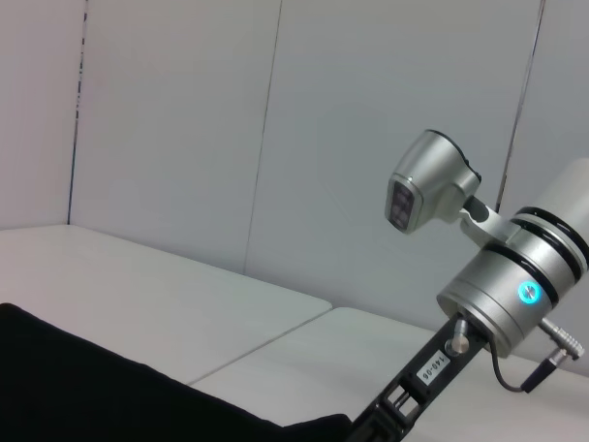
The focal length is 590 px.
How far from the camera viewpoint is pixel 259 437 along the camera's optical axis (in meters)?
0.491

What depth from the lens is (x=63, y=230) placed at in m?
1.088

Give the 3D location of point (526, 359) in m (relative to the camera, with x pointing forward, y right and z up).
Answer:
(0.813, 0.316, -0.189)

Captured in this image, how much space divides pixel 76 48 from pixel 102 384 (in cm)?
74.5

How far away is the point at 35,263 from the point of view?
0.870m

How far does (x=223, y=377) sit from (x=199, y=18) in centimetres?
64.1

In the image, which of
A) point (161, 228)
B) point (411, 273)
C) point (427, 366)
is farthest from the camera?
point (161, 228)

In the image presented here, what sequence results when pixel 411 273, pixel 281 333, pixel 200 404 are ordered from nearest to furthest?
pixel 200 404 < pixel 281 333 < pixel 411 273

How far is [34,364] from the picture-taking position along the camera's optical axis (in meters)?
0.557

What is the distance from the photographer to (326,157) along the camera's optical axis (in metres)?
0.920

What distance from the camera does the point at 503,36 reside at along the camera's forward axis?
0.800 meters

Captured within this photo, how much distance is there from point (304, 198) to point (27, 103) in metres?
0.507

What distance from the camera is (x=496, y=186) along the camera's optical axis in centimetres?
81.9

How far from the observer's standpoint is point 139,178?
1073 mm

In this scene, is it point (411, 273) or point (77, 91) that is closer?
point (411, 273)

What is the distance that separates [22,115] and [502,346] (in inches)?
35.24

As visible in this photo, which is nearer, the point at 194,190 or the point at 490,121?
the point at 490,121

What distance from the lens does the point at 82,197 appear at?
1.130 meters

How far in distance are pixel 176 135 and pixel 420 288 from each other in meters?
0.491

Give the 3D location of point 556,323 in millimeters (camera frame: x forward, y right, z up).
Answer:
(803, 352, -138)

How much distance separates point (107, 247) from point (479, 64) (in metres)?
0.659

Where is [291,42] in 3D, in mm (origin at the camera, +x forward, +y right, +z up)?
(930, -5, 280)

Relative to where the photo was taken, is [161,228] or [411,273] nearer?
[411,273]
